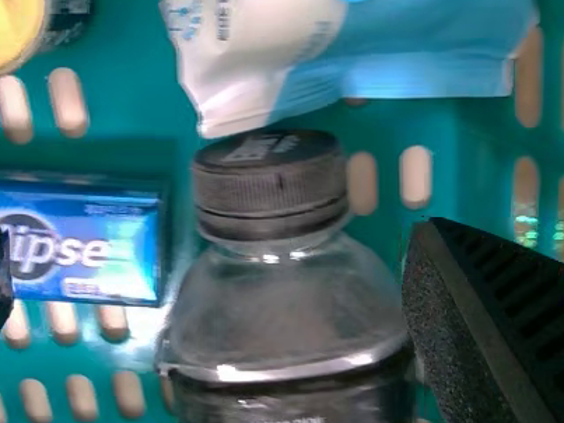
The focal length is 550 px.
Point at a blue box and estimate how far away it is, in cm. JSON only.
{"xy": [87, 233], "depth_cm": 16.1}
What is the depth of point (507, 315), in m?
0.08
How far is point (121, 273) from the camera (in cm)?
16.4
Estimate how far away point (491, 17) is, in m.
0.12
